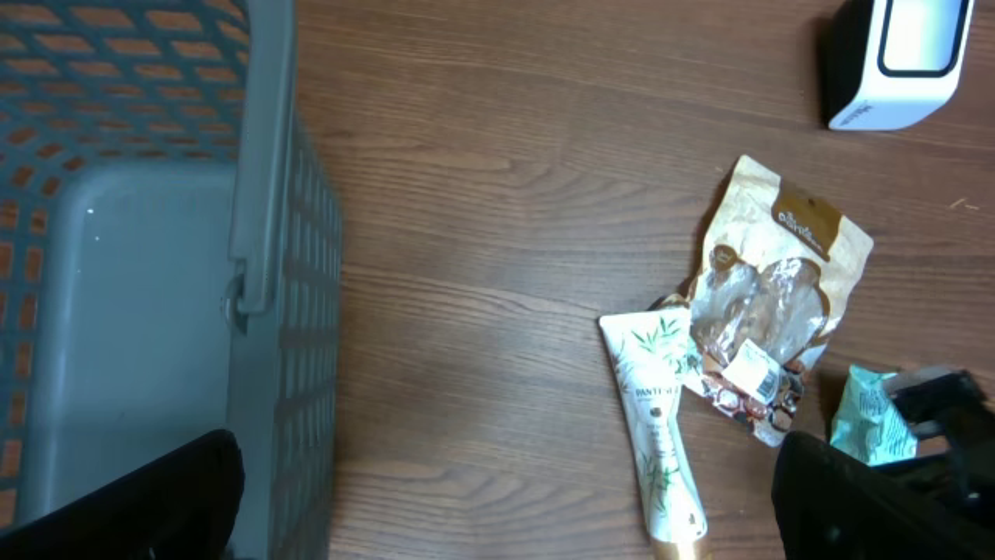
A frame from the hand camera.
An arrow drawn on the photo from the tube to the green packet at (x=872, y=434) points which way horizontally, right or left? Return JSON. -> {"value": "right"}
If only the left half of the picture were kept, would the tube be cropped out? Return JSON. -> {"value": "yes"}
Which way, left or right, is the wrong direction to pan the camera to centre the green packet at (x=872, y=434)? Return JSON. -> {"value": "left"}
